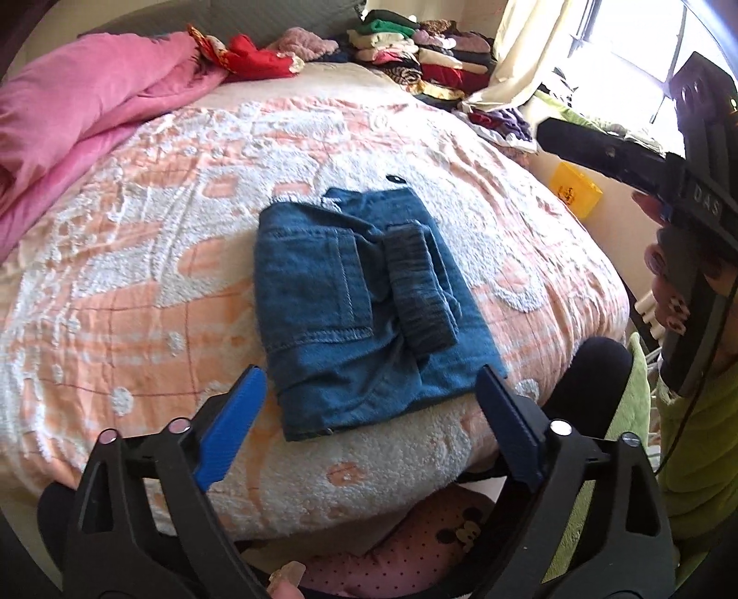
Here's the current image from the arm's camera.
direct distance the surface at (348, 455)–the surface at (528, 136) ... 1.828 metres.
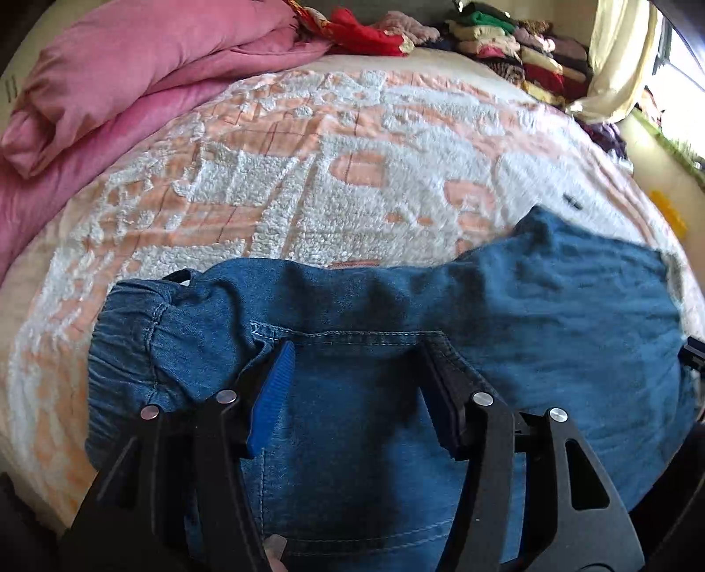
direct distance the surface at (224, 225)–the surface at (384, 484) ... 0.178 metres.
